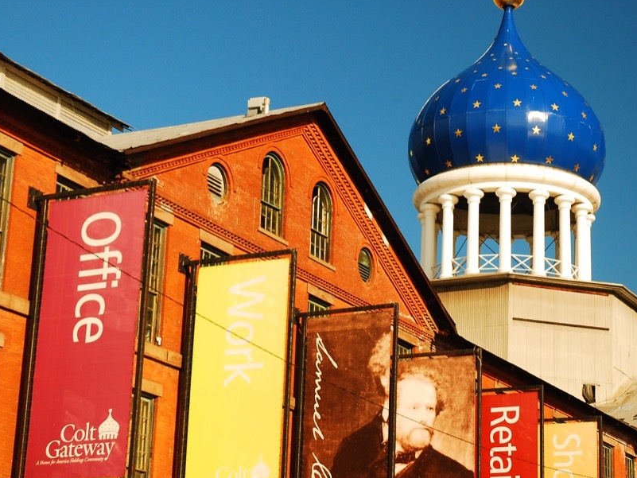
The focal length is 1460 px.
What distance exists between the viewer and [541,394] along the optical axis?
116ft

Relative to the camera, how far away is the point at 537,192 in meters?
56.5

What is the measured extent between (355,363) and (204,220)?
426 centimetres

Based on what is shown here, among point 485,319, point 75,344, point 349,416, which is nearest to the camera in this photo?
point 75,344

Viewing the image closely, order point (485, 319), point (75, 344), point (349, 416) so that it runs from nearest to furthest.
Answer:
point (75, 344) < point (349, 416) < point (485, 319)

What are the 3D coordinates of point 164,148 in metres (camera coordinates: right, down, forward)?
(-3.06, -1.80, 29.09)

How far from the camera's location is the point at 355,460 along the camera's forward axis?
29178 mm

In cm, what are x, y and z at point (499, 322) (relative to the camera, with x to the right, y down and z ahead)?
(699, 322, 5626)

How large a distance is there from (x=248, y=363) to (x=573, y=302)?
32.5m

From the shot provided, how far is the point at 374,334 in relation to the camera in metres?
29.8

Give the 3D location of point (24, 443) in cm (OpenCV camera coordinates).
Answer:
(-477, 331, 2389)

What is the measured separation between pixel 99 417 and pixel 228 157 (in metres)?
9.28

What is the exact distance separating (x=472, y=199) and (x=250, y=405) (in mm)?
31928

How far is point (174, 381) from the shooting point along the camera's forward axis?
28.5 metres

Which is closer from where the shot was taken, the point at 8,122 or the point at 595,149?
the point at 8,122

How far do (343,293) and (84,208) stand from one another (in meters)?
10.5

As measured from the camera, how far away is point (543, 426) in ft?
118

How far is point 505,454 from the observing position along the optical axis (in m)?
35.4

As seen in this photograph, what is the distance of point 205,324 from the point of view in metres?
27.5

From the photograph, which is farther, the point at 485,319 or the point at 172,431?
the point at 485,319

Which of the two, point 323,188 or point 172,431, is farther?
point 323,188

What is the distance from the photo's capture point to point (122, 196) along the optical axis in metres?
24.6

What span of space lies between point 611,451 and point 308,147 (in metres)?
20.7
